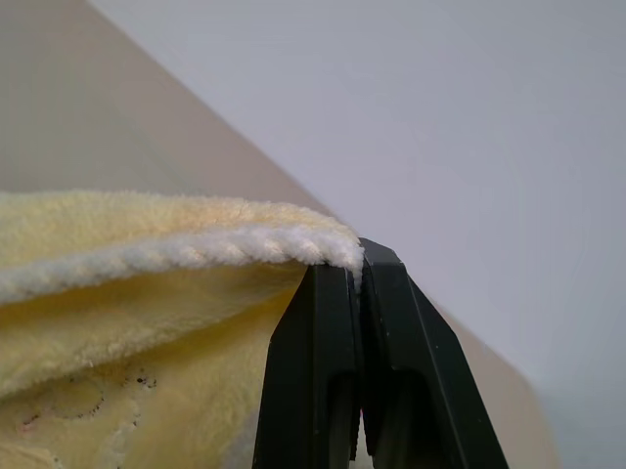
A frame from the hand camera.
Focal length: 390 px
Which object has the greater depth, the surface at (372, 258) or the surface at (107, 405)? the surface at (107, 405)
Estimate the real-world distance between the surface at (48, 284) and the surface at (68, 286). 0.4 centimeters
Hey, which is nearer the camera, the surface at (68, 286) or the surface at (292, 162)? the surface at (68, 286)
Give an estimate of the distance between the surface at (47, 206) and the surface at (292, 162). 52.2 centimeters
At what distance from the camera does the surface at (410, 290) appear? 7.3 centimeters
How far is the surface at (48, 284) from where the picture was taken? 7.6 centimeters
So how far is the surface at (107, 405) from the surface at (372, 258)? 9.2 centimeters
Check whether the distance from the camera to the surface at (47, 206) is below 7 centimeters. no
